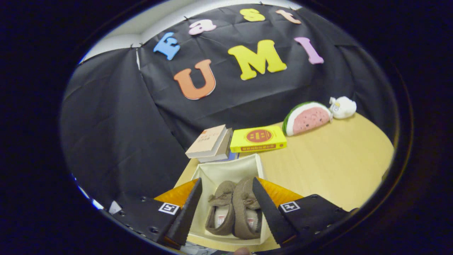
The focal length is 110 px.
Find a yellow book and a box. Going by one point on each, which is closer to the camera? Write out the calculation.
Yellow book: pixel (263, 138), depth ≈ 52.5 cm
Box: pixel (216, 172), depth ≈ 32.4 cm
Compare the depths: 32.4 < 52.5
Closer to the camera: box
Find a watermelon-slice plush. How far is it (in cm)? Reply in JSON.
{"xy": [310, 114], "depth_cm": 46.8}
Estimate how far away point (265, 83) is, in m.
0.708
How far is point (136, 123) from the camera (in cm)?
66.4
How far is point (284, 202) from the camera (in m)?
0.074
